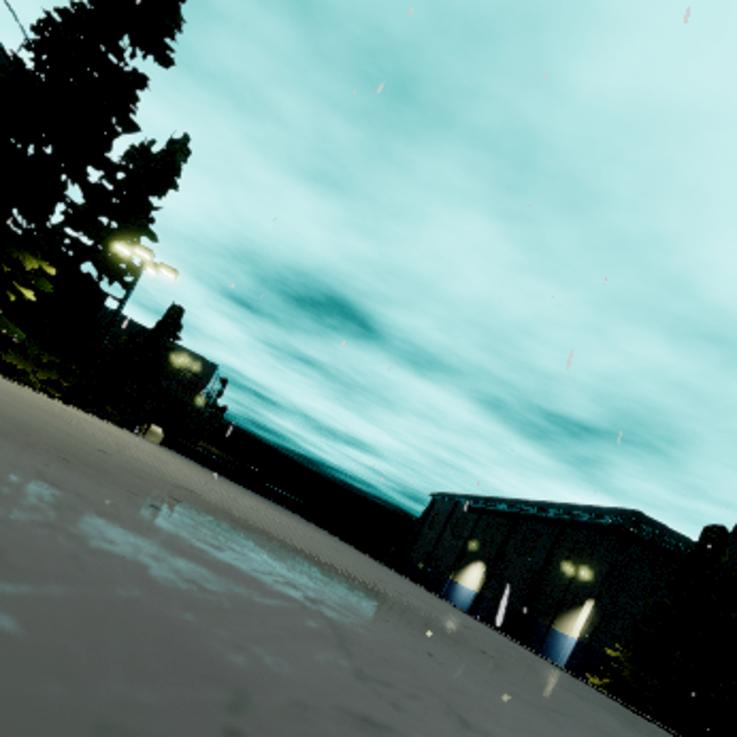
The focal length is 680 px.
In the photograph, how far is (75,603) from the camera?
0.26 metres

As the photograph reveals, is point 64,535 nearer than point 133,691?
No

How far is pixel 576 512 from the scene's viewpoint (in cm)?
6001

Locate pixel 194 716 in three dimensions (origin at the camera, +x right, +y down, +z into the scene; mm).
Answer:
(-57, 114, 205)

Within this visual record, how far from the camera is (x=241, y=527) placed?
1215 mm

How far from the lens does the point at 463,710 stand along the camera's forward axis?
474 mm

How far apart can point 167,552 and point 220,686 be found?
10.8 inches

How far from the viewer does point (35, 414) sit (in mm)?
1449

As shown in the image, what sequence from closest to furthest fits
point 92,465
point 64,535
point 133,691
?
point 133,691 → point 64,535 → point 92,465

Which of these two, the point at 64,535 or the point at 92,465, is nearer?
the point at 64,535

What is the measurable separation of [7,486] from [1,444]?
9.4 inches

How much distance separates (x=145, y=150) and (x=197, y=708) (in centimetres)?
3523

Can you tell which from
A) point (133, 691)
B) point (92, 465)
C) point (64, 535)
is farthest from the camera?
point (92, 465)

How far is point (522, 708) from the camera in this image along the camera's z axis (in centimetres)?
66

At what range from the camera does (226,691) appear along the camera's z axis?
246 mm

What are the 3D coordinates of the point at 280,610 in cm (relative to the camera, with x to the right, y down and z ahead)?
(-7, 19, 50)

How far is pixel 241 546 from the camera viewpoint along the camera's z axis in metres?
0.85

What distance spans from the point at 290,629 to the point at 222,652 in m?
0.16

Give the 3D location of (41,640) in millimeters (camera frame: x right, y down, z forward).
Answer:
(-106, 88, 203)

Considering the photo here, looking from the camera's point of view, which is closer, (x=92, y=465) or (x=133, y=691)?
(x=133, y=691)

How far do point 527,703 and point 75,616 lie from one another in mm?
623

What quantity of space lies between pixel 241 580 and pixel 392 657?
0.48ft

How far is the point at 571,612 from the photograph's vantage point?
175 feet
